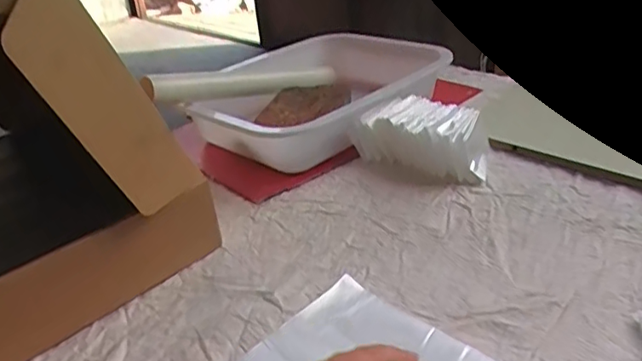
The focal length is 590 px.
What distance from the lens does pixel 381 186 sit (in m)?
0.731

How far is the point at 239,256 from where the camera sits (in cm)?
62.4

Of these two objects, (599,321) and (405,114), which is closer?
(599,321)

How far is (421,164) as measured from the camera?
2.439 ft

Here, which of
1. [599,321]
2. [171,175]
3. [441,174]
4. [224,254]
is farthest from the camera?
[441,174]

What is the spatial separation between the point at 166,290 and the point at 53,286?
0.103 meters

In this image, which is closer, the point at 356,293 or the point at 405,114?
the point at 356,293

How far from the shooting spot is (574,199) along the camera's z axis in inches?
26.21

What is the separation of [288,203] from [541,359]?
338 millimetres

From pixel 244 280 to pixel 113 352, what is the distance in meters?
0.137

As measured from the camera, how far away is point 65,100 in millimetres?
449

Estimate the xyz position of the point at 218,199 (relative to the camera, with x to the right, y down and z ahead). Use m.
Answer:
(-0.125, 0.023, 0.717)

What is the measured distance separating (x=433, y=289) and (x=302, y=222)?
180 millimetres

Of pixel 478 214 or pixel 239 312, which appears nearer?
pixel 239 312

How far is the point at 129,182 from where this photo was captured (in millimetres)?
541

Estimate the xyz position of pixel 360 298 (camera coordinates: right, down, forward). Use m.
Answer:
(0.036, 0.106, 0.527)

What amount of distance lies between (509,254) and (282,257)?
23.3 centimetres

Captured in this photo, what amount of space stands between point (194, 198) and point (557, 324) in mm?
360

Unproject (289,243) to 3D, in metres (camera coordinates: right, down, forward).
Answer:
(-0.034, 0.068, 0.635)

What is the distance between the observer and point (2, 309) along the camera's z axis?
0.511 meters

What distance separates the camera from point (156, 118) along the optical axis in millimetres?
546

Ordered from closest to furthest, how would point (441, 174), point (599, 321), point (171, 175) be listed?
point (599, 321) < point (171, 175) < point (441, 174)

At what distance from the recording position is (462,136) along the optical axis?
70.1cm
